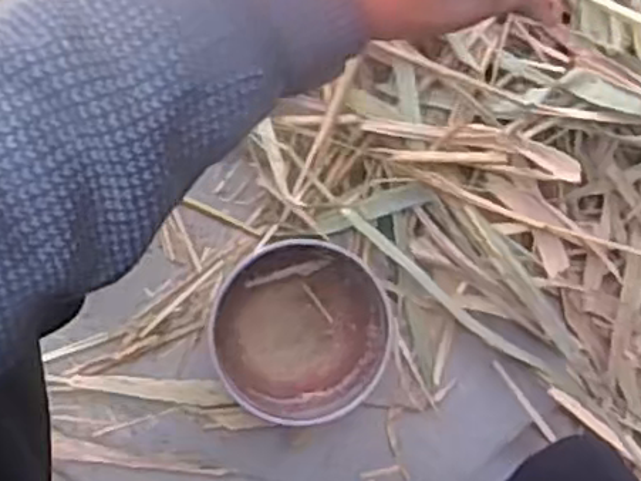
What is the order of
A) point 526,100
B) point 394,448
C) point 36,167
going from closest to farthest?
point 36,167 < point 526,100 < point 394,448

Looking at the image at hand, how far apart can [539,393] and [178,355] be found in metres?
0.347

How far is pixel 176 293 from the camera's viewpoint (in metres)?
0.838

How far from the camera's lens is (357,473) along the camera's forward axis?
0.862 m

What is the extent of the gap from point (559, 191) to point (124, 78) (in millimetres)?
625

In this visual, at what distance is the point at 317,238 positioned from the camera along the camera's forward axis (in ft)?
2.695

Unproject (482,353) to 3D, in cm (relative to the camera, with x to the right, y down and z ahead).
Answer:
(15.7, 10.9, 85.6)

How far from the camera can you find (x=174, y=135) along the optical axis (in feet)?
1.007

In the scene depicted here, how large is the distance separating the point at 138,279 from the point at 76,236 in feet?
1.769

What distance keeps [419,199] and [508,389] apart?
20.4 cm

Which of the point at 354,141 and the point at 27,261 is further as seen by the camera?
the point at 354,141

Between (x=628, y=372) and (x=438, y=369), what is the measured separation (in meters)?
0.189

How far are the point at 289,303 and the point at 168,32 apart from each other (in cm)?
54.5

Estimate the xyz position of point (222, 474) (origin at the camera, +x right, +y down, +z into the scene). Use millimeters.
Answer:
(-93, 222, 843)

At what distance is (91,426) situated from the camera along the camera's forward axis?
0.830 m

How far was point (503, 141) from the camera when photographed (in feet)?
2.516

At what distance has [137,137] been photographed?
0.293 meters

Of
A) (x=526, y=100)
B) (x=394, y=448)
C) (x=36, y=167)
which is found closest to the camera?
(x=36, y=167)

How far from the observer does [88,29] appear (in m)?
0.295

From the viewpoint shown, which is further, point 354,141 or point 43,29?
point 354,141

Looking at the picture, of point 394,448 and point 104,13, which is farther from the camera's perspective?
point 394,448

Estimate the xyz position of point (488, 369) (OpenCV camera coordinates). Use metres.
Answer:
(0.163, 0.125, 0.857)

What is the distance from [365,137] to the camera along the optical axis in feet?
2.609
